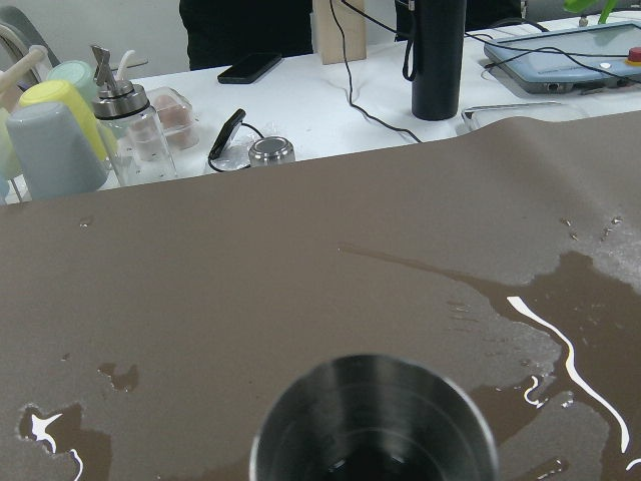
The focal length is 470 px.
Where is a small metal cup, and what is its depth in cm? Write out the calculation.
Pixel: (270, 150)
Edge pixels: (248, 153), (292, 148)
Apparent size = √((292 − 248)² + (153 − 148)²) = 44 px
True size ≈ 5.4 cm
Distance = focal length × true size / apparent size = 470 × 5.4 / 44 = 57.7 cm
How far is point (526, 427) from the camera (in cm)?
21.0
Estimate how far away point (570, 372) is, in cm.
23.0
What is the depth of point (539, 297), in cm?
27.1
